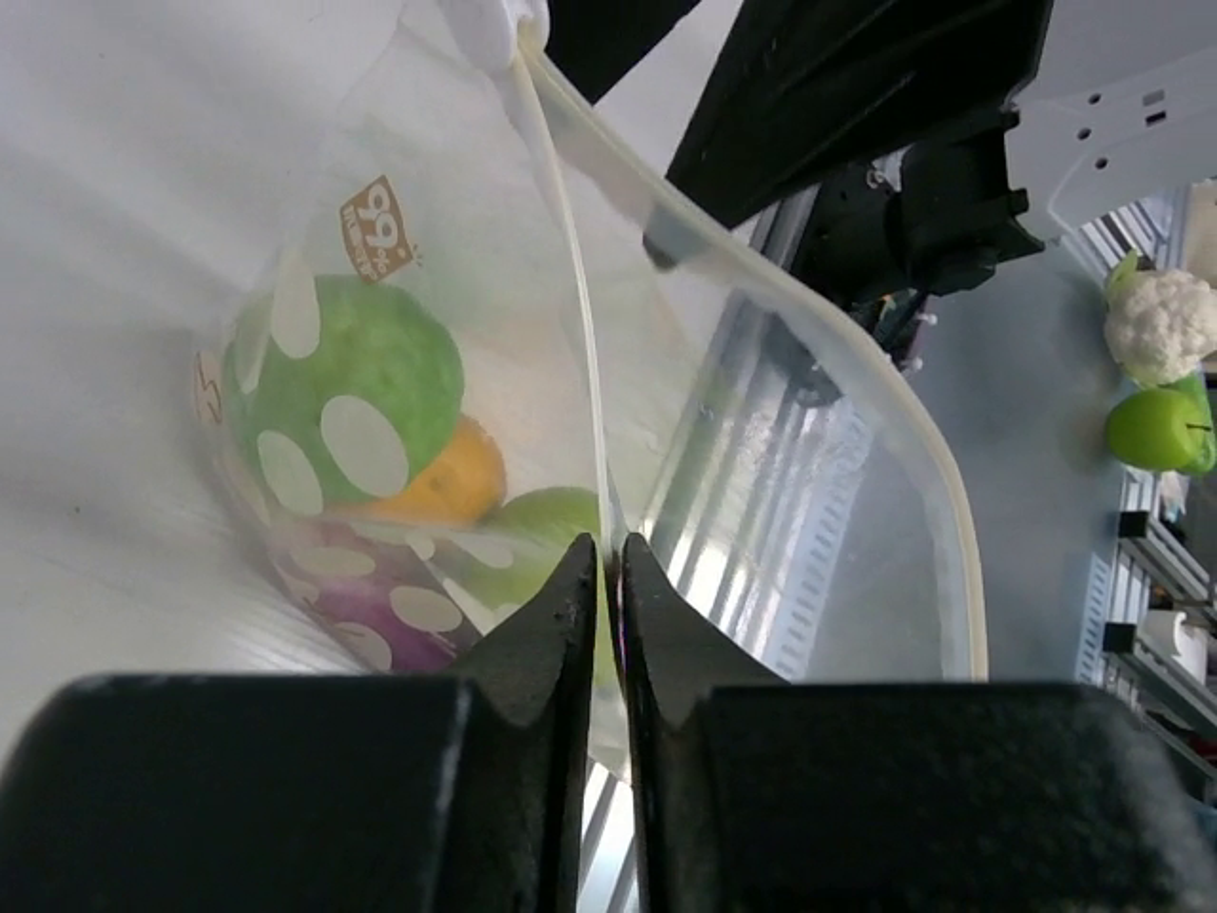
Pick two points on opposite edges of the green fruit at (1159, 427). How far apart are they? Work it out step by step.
Real span ~ 7.9 cm
Opposite edges: (1159, 388), (1159, 470)
Apparent span = 470 - 388 = 82 px
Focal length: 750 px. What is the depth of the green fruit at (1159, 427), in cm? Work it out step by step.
Distance from the camera = focal length * real span / apparent span = 750 * 7.9 / 82 = 72.3 cm
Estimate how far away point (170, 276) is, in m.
0.304
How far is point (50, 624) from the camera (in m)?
0.269
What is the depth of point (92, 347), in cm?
28.6
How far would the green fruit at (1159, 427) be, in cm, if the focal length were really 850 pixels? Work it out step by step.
Distance from the camera = focal length * real span / apparent span = 850 * 7.9 / 82 = 81.9 cm
